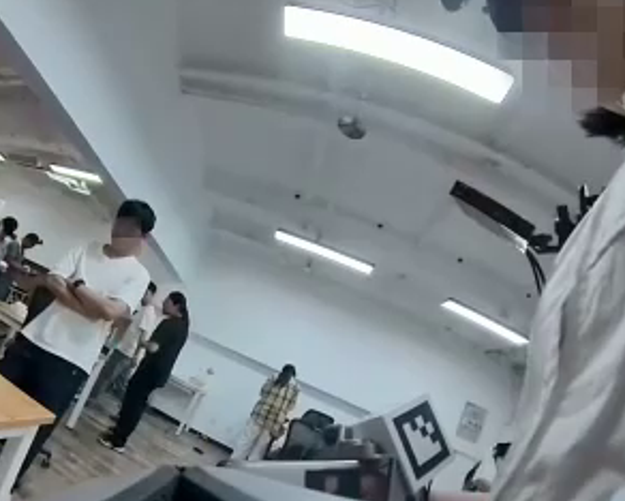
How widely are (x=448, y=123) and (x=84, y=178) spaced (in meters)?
4.848

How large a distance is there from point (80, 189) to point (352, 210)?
4334mm

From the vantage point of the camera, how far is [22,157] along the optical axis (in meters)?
4.214

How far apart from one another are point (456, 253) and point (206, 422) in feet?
13.277

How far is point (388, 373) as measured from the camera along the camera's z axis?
494.5 centimetres

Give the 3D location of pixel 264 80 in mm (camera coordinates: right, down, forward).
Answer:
(-341, -1558, 2925)

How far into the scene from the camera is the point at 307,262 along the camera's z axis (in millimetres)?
5185

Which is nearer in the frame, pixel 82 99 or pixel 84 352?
pixel 84 352

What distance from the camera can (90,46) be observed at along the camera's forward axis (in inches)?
68.09

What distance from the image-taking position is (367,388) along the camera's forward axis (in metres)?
4.797

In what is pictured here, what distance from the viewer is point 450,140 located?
116.02 inches

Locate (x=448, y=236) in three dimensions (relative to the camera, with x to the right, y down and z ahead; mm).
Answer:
(1602, -186, 4094)

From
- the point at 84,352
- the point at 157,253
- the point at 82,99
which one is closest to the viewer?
the point at 84,352

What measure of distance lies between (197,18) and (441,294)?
4607mm

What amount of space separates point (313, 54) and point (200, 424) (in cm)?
464.6

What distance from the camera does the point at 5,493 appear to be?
1.435 ft

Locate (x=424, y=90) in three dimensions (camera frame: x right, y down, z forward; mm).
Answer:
(957, -1265, 2724)

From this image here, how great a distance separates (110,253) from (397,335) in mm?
4658

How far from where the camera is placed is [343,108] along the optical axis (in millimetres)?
2979

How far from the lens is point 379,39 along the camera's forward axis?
1.754 meters

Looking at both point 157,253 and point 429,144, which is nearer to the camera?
point 429,144

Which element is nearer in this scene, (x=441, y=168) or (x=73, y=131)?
(x=73, y=131)

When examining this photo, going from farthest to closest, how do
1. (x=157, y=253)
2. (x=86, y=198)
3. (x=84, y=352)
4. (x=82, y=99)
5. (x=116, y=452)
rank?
(x=86, y=198), (x=157, y=253), (x=116, y=452), (x=82, y=99), (x=84, y=352)
